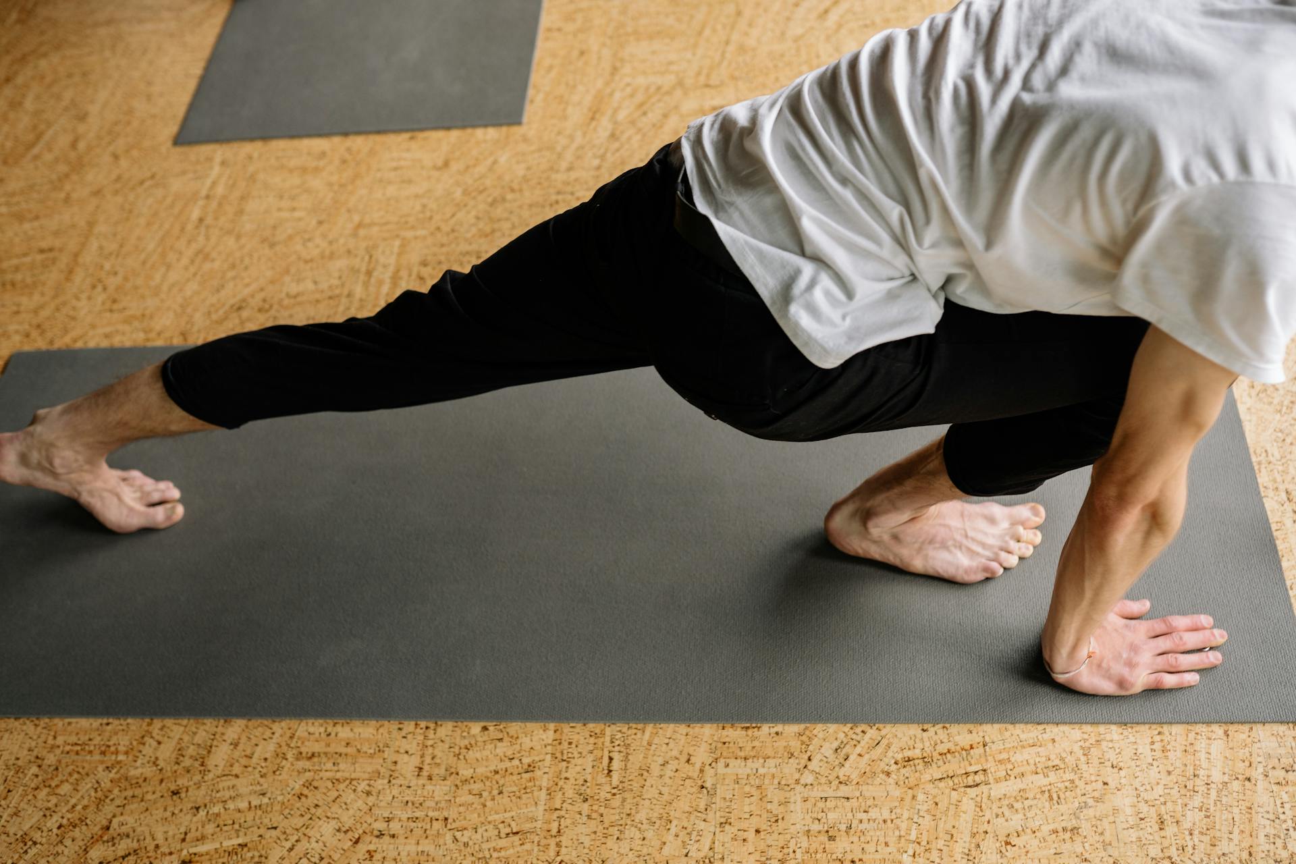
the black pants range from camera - 4.9 feet
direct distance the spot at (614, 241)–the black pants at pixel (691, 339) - 0.5 feet
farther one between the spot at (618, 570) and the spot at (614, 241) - the spot at (618, 570)
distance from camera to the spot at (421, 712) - 6.3 feet
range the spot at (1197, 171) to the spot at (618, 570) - 3.2 feet
